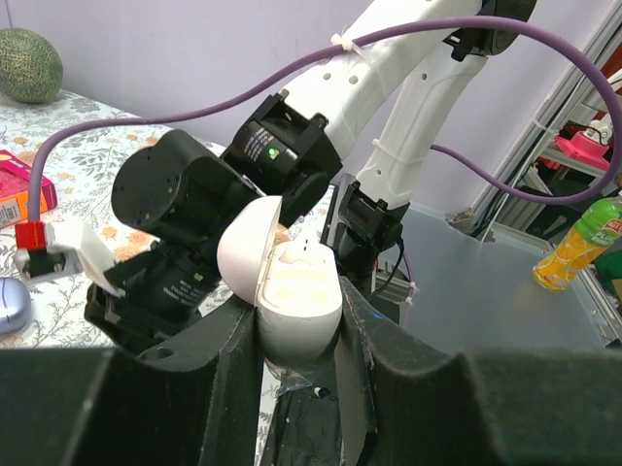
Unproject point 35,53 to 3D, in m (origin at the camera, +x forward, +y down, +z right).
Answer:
(0.643, -0.312, -0.458)

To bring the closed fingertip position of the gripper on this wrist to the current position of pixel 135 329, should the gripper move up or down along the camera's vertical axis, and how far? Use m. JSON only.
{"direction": "down", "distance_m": 0.054}

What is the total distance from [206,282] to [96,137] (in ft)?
1.713

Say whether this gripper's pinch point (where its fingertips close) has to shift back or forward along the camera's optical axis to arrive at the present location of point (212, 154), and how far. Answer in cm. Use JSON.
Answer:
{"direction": "forward", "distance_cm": 10.3}

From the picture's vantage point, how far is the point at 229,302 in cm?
11.0

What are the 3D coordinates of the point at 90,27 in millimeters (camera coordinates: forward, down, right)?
(740, -411, -418)

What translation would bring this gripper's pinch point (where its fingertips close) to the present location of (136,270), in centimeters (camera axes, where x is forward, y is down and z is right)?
(14.6, 0.8, -12.8)

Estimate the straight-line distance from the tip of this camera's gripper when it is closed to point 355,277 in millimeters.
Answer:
435

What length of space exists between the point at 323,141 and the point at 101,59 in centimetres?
70.7

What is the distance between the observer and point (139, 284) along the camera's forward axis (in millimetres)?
294

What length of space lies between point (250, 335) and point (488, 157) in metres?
0.780

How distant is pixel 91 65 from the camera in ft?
2.566

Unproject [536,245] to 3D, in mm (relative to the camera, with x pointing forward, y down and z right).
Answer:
(842, 19, 521)

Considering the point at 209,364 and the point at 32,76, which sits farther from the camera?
the point at 32,76

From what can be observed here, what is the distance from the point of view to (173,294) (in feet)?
0.972

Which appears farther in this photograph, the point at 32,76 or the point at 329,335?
the point at 32,76

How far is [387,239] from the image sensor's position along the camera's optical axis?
1.675 ft

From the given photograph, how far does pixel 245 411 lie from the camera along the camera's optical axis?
0.286 feet

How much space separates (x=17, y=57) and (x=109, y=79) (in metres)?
0.181

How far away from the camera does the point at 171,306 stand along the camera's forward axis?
0.977 ft

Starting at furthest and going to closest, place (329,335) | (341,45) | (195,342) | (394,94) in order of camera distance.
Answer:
(394,94), (341,45), (329,335), (195,342)

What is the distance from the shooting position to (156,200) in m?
0.233

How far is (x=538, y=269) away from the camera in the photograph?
2.382 ft

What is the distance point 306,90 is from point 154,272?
18.6 cm

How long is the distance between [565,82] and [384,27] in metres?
0.516

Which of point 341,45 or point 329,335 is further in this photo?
point 341,45

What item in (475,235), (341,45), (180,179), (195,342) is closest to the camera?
(195,342)
